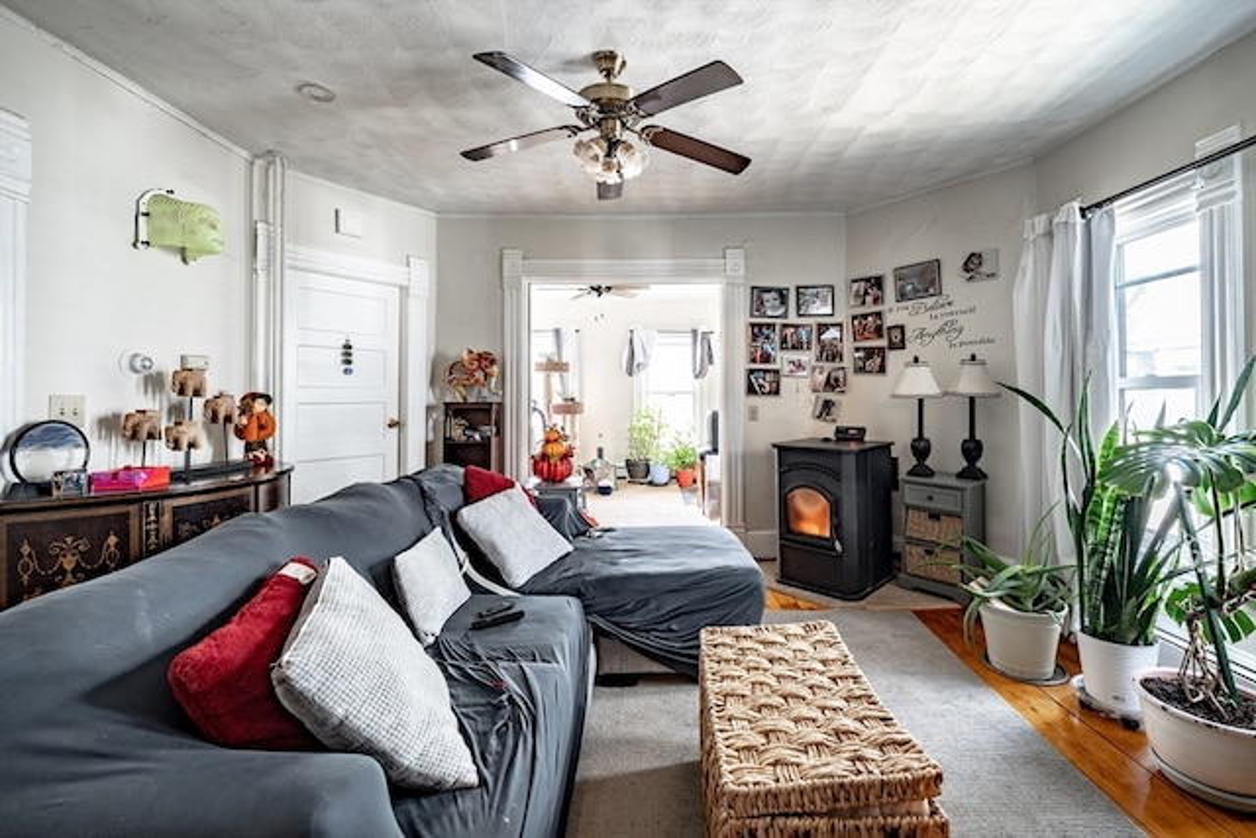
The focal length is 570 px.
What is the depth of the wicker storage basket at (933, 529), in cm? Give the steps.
Endpoints: (904, 523), (962, 533)
True span ≈ 35.6 cm
Apparent span = √((962 − 904)² + (533 − 523)²) = 59 px
Depth = focal length × true span ÷ apparent span = 570 × 35.6 ÷ 59 = 343.9 cm
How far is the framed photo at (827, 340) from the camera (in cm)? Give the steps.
Endpoints: (829, 322), (829, 363)
True span ≈ 30.7 cm
Apparent span = 363 − 322 = 41 px
Depth = focal length × true span ÷ apparent span = 570 × 30.7 ÷ 41 = 426.8 cm
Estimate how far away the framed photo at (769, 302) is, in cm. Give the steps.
Endpoints: (749, 302), (789, 302)
True span ≈ 30.3 cm
Apparent span = 789 − 749 = 40 px
Depth = focal length × true span ÷ apparent span = 570 × 30.3 ÷ 40 = 431.8 cm
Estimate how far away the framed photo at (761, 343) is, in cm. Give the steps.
Endpoints: (763, 322), (763, 365)
True span ≈ 32.7 cm
Apparent span = 365 − 322 = 43 px
Depth = focal length × true span ÷ apparent span = 570 × 32.7 ÷ 43 = 433.5 cm
